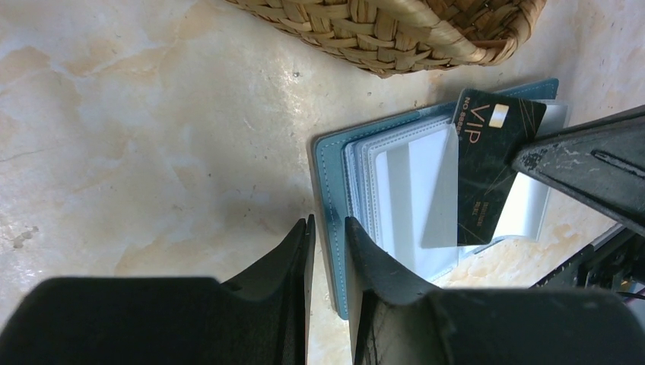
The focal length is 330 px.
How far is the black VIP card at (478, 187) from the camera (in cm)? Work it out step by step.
Actual size ≈ 8.4 cm
Edges: (462, 245), (504, 95)
Size in the image = sqrt((504 - 462)^2 + (245 - 95)^2) = 156 px
Distance = focal length * actual size / size in the image = 330 * 8.4 / 156 = 17.8 cm
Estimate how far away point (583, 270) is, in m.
0.32
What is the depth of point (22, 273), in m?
0.11
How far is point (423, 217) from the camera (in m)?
0.17
